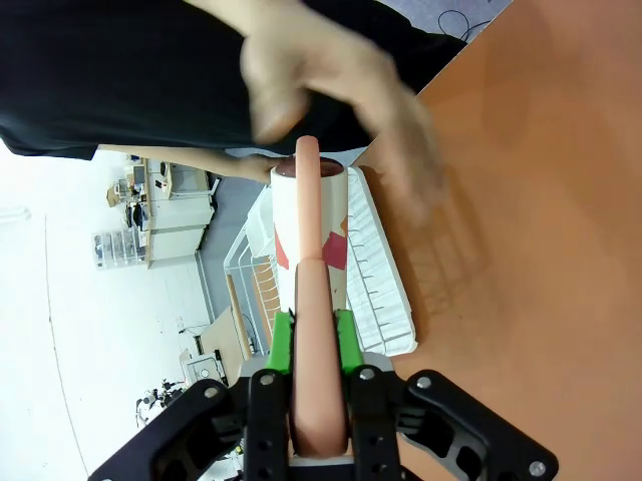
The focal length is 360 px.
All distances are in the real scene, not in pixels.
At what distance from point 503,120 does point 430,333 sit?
0.998 ft

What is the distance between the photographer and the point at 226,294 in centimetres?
481.2

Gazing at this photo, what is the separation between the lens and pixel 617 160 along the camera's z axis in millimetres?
254

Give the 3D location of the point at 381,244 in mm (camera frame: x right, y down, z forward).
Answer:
(90, -5, 542)

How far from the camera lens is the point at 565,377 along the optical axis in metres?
0.322

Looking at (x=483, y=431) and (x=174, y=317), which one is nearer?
(x=483, y=431)

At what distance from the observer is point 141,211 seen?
15.932 feet

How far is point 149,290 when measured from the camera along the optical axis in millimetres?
5359

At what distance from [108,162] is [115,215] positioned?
3.425ft

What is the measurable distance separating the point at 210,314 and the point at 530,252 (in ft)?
18.809

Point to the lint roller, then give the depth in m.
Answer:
[310, 229], 0.172 m

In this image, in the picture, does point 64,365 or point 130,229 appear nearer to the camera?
point 64,365

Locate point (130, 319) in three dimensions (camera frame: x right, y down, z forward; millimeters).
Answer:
(-2966, 1123, 5054)

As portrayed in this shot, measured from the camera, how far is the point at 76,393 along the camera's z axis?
4213 mm

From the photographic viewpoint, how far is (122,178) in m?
5.219

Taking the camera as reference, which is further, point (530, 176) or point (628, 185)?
point (530, 176)

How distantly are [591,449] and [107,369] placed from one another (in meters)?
5.778

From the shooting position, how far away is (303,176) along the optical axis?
0.173m
